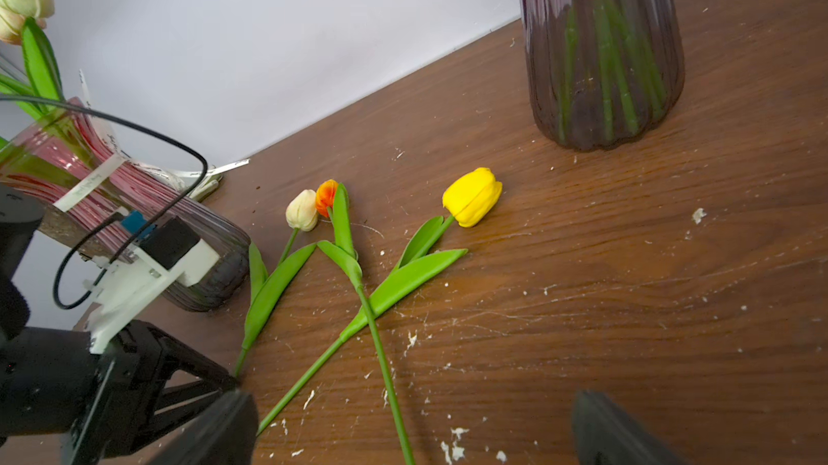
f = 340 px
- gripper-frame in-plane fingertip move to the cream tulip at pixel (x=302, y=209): left: 10.8 centimeters; down: 7.7 centimeters
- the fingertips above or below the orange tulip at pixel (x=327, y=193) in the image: below
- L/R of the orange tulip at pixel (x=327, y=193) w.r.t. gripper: left
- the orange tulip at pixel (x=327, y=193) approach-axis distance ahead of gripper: 28.6 centimeters
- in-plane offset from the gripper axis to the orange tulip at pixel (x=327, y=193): left: 7.9 centimeters; down: 6.0 centimeters
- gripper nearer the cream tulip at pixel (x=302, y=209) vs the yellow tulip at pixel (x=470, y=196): the yellow tulip
